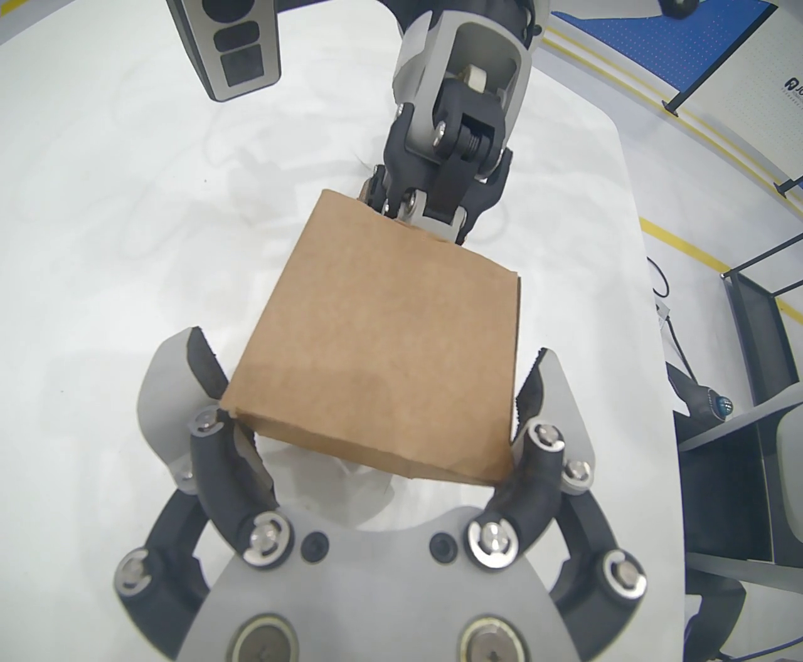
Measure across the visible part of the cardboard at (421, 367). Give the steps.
True size ~ 8.2 cm
Edge pixels: (270, 300), (512, 407)
Size in the image = sqrt((512 - 270)**2 + (407 - 300)**2) = 265 px
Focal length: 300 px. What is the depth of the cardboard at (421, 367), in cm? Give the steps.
Distance from the camera = focal length * true size / size in the image = 300 * 8.2 / 265 = 9.3 cm
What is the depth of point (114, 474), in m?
0.120
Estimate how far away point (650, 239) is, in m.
1.354
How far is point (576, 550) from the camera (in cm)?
6.9
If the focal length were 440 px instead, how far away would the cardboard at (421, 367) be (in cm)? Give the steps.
Distance from the camera = focal length * true size / size in the image = 440 * 8.2 / 265 = 13.6 cm
